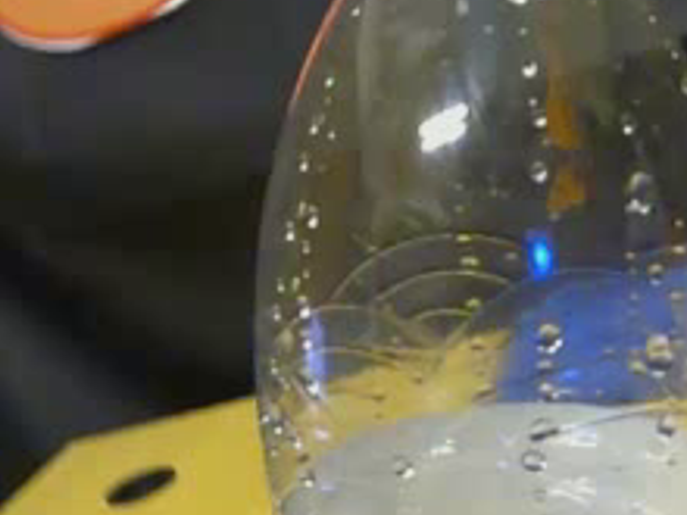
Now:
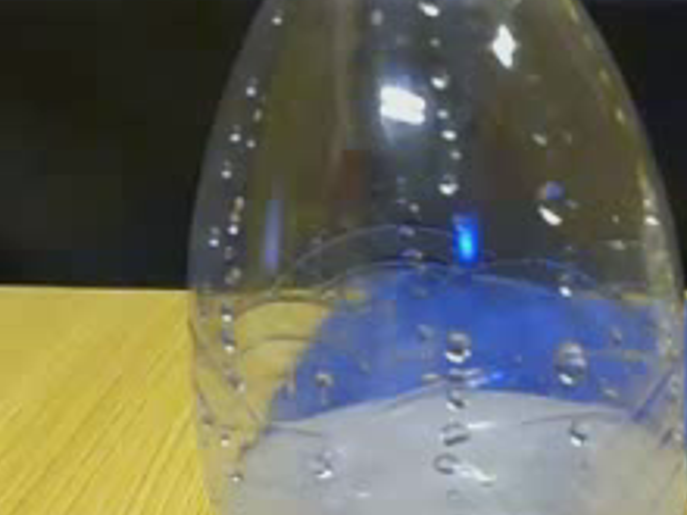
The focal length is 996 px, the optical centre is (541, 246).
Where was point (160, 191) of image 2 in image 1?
hidden
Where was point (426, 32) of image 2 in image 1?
moved
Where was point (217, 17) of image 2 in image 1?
hidden
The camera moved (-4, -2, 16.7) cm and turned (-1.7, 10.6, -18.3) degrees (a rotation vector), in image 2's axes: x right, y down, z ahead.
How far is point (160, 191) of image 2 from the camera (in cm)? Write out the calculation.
Match in image 1: hidden, so can't triangulate
Depth by eye ≈ 51.0 cm
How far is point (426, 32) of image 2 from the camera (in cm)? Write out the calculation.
Match in image 1: it moved, so can't triangulate
Depth by eye ≈ 9.7 cm
